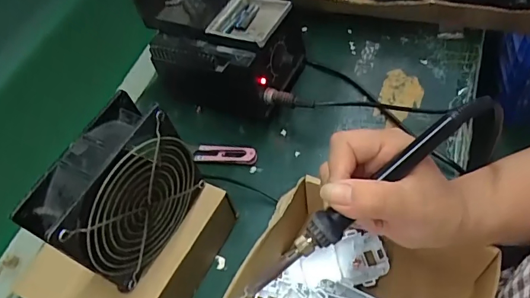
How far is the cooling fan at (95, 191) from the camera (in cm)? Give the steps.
Opposite edges: (164, 111), (58, 250)
Actual size ~ 14.0 cm
Apparent size = sqrt((164 - 58)**2 + (250 - 111)**2) = 175 px
Focal length ~ 450 px
Depth = focal length * actual size / apparent size = 450 * 14.0 / 175 = 36.0 cm
